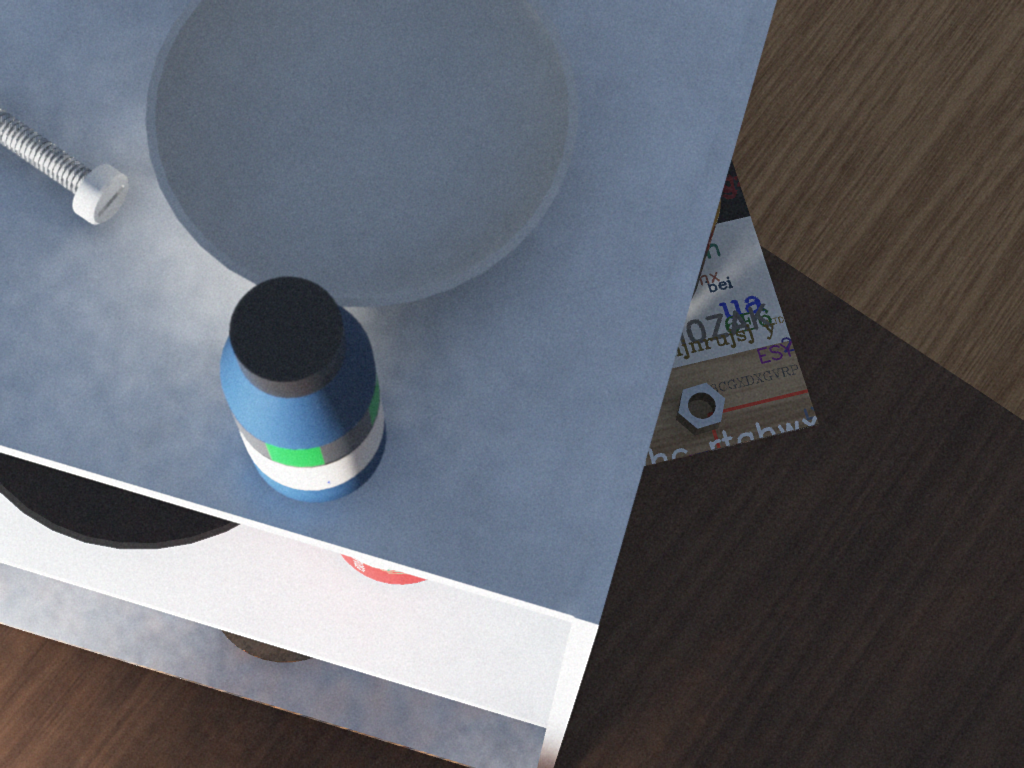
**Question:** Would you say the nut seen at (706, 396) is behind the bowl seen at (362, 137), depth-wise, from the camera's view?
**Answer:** Yes

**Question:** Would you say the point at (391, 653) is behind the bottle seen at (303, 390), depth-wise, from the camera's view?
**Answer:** Yes

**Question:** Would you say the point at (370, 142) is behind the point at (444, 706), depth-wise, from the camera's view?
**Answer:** No

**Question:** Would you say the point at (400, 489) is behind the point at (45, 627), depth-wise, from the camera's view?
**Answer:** No

